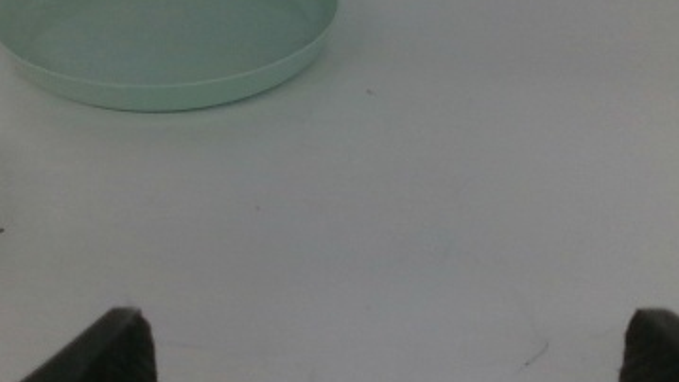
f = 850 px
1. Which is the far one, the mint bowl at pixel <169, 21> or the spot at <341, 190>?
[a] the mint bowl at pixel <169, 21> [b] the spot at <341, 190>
a
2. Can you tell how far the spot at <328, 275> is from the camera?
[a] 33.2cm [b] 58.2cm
a
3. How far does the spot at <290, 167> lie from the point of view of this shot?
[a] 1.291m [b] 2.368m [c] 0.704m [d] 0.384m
d
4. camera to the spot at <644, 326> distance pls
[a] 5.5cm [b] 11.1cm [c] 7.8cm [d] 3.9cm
b
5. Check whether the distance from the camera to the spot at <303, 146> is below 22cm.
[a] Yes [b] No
b
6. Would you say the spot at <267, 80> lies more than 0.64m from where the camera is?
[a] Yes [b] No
b
